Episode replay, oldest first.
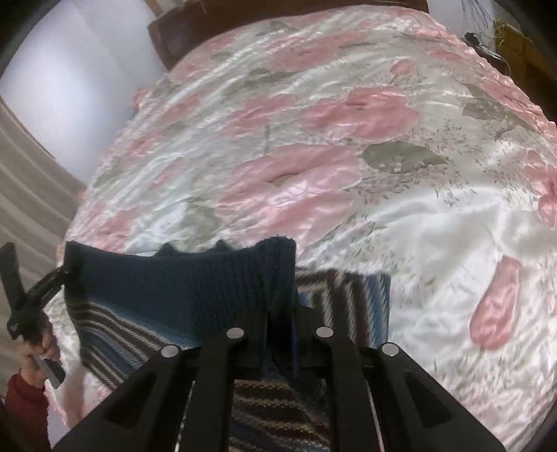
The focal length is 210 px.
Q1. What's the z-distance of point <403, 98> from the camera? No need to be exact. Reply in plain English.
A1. 277 mm from the camera.

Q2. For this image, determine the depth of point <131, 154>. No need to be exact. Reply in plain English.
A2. I'd say 583 mm.

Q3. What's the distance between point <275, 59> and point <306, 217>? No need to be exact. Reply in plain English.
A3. They're about 631 mm apart.

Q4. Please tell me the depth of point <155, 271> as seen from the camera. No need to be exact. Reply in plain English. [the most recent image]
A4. 170 mm from the camera.

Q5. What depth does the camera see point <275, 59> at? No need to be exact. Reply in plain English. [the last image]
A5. Approximately 530 mm.

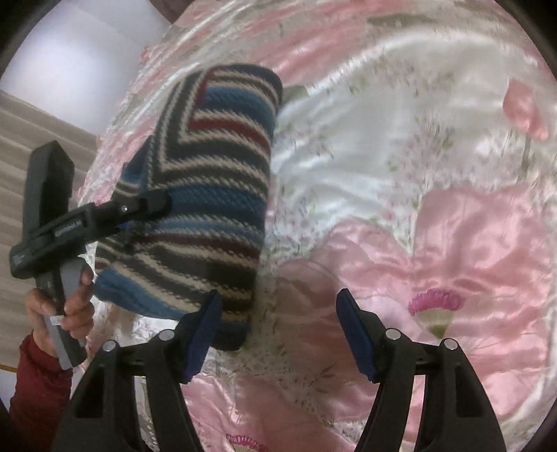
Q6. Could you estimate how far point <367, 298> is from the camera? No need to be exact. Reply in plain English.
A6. 127 mm, roughly.

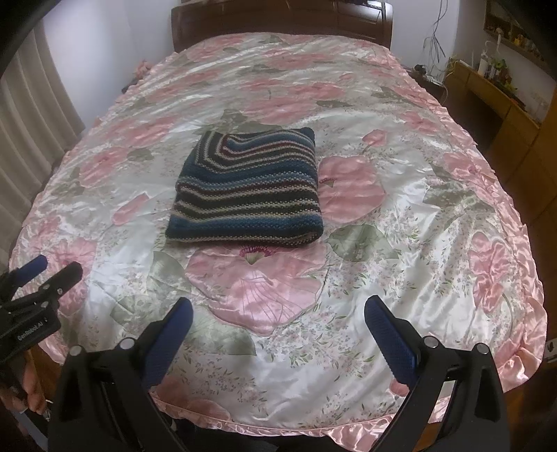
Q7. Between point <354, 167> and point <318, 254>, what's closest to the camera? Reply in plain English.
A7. That would be point <318, 254>.

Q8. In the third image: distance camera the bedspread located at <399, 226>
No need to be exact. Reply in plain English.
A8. Estimated at 320 mm.

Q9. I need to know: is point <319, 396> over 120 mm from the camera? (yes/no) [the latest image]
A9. Yes

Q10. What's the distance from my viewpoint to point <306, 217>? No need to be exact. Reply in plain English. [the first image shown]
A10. Looks like 259 mm.

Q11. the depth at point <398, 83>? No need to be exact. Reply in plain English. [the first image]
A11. About 299 mm from the camera.

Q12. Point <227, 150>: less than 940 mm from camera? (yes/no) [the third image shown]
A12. Yes

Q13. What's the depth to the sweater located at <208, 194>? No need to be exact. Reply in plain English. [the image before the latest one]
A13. 155 mm.

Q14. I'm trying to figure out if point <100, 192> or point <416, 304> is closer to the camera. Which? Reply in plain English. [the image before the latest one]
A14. It's point <416, 304>.

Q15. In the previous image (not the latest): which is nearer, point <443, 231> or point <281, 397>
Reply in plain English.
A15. The closer one is point <443, 231>.

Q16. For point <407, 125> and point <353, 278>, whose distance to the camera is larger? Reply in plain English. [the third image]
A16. Point <407, 125> is further.

